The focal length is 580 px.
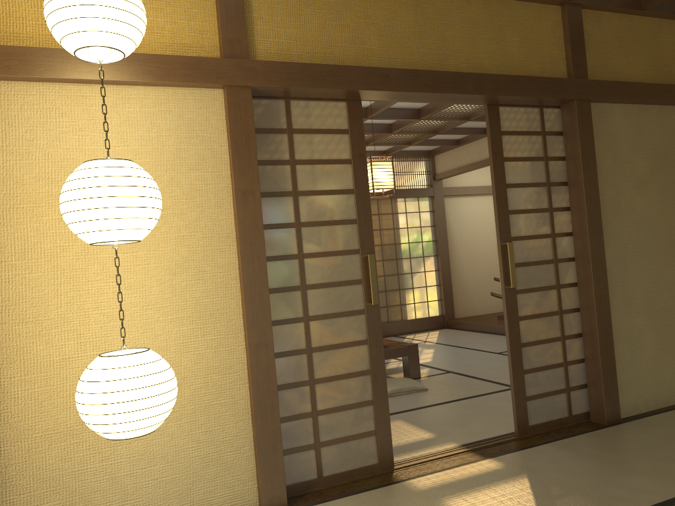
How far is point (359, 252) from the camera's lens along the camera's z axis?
3490 mm

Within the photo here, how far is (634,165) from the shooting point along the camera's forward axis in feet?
14.0

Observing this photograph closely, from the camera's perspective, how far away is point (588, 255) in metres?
4.00

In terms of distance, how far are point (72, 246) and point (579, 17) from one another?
359cm

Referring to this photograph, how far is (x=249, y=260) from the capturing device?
3.04 metres

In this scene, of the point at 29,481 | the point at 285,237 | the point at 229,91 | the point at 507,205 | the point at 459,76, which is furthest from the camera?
the point at 507,205

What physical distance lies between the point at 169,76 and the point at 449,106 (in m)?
4.53

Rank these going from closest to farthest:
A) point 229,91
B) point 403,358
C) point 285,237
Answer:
point 229,91 → point 285,237 → point 403,358

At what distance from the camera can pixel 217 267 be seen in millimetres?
3024

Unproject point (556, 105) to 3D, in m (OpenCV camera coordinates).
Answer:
(1.54, -1.04, 4.11)

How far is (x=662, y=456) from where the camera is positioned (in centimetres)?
330

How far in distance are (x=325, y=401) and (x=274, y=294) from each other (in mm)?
689

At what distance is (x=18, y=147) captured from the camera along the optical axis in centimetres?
269

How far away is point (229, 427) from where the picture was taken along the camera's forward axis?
3.01m

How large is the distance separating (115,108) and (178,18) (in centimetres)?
58

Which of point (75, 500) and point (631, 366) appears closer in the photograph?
point (75, 500)

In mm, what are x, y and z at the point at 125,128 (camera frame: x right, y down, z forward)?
(-1044, -615, 2879)

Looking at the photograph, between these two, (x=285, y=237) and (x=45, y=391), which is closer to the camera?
(x=45, y=391)

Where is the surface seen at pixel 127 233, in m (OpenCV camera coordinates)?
(-0.76, -0.07, 2.12)

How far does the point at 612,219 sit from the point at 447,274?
5690mm

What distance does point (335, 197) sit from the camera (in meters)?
3.45

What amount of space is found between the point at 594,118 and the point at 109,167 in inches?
134

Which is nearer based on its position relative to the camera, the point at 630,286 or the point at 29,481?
the point at 29,481
